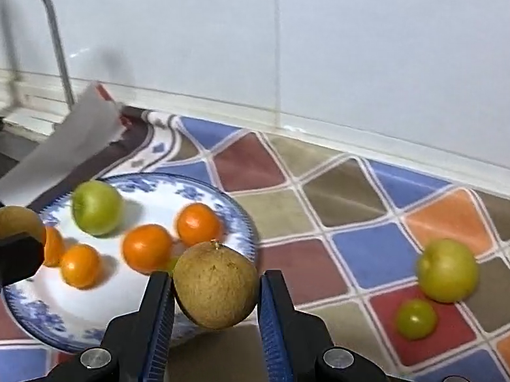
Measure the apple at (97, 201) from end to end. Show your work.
True size ~ 4.9 cm
Edge pixels: (97, 180), (97, 236)
Size in the image = 236 - 180 = 56 px
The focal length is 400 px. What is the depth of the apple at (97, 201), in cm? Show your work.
Depth = focal length * true size / size in the image = 400 * 4.9 / 56 = 35.0 cm
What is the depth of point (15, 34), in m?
0.609
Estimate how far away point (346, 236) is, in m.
0.342
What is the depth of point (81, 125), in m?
0.460
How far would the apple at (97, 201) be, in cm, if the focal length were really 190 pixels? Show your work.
Depth = focal length * true size / size in the image = 190 * 4.9 / 56 = 16.6 cm
